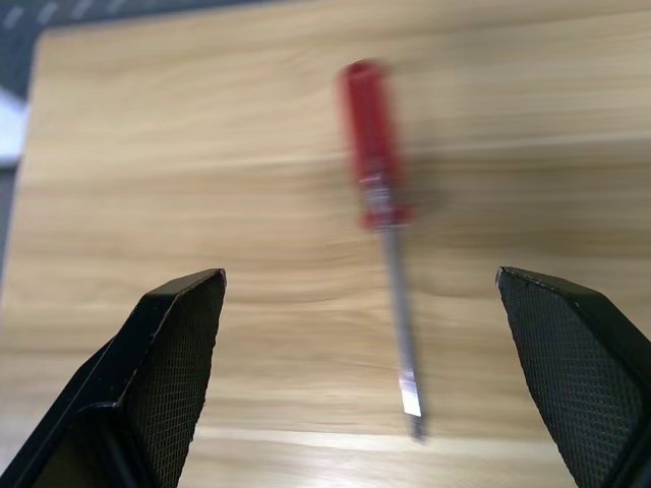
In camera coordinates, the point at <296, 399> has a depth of 20.0 centimetres.
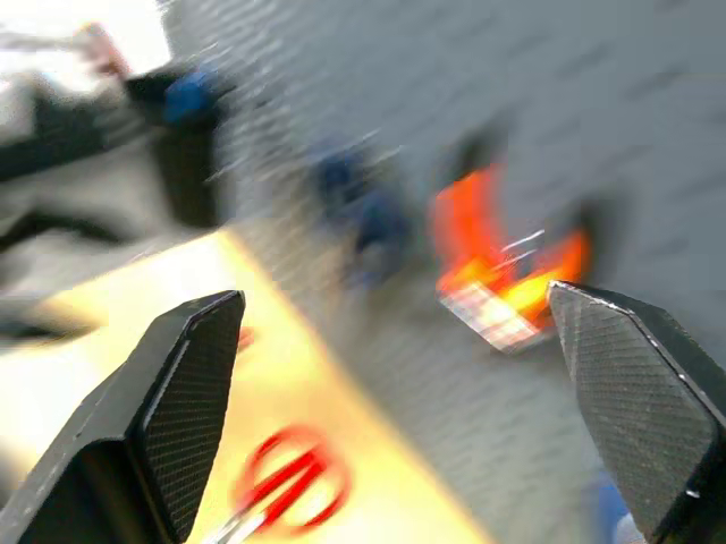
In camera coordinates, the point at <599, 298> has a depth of 8.4 centimetres.
